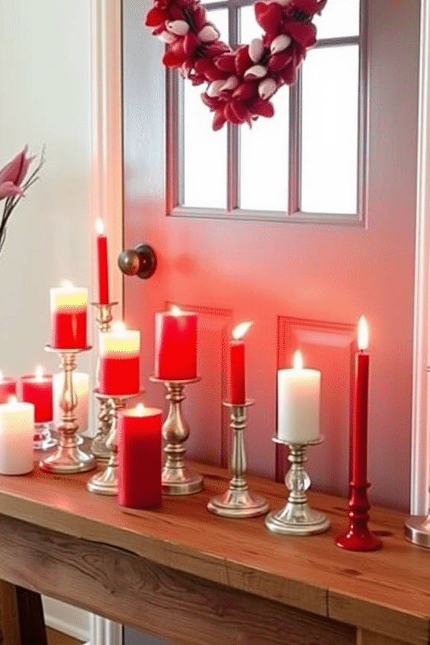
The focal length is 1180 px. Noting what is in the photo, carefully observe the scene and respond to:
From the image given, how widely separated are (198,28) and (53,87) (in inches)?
26.3

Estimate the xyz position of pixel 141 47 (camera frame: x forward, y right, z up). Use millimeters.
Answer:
(2585, -162, 609)

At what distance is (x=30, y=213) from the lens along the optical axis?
2980 mm

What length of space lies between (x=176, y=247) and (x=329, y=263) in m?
0.41

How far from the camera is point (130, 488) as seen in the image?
2.13 meters

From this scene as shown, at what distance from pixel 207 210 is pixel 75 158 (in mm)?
482

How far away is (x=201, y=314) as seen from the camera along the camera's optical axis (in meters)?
2.53

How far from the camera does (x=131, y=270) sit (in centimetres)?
257

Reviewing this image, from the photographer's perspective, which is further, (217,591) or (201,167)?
(201,167)

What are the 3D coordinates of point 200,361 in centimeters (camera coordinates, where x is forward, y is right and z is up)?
(253, -3, -8)

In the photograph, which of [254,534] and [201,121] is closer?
[254,534]

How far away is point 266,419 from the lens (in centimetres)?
243

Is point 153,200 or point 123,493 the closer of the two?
point 123,493

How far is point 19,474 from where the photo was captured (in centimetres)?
235

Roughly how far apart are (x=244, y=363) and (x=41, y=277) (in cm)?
102

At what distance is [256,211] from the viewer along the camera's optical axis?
241 centimetres

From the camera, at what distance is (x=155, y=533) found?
1.99 m

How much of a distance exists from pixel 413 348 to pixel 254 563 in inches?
21.4

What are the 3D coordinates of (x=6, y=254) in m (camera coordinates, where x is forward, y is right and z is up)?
(3.07, -0.54, 0.18)

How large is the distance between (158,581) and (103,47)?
123cm

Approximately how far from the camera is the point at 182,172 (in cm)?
255
